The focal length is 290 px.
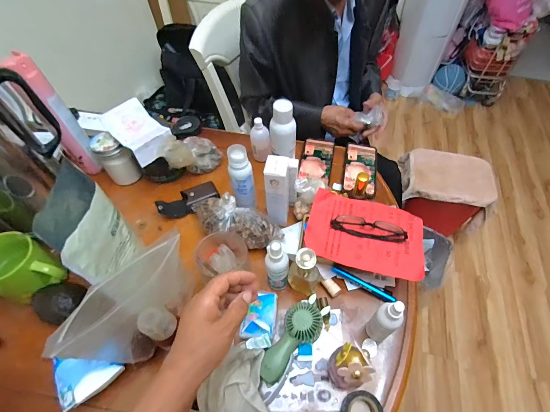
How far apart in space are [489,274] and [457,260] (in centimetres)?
15.3

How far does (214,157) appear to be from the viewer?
2.327 feet

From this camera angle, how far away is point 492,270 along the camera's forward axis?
49.91 inches

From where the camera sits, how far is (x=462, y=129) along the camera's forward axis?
1.842 m

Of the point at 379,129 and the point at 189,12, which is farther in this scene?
the point at 189,12

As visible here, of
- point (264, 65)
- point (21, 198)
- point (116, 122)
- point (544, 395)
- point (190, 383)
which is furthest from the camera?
point (544, 395)

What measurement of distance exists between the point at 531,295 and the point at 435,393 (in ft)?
2.165

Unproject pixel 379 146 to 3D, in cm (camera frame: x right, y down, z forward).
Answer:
(63.4, -35.4, 171.8)

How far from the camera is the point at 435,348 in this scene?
3.580 feet

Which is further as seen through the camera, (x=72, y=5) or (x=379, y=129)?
(x=72, y=5)

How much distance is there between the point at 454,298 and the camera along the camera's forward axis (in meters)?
1.210

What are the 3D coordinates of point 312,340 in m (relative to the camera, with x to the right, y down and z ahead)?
(0.063, 0.223, 0.470)

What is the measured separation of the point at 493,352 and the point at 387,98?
168.7 centimetres

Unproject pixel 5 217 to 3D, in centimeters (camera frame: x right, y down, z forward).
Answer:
(-45.8, 2.2, 54.9)

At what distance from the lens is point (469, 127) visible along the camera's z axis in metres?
1.848

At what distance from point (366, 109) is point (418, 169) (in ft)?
1.522

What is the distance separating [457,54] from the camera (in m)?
1.916

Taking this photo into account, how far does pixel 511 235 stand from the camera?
1360 mm

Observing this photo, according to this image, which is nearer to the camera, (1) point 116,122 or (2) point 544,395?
(1) point 116,122

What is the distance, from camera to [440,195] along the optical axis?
3.616 ft

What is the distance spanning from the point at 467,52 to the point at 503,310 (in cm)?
166.5

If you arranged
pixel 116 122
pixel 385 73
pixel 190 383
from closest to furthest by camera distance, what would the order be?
1. pixel 190 383
2. pixel 116 122
3. pixel 385 73

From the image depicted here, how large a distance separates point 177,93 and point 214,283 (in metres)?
1.177
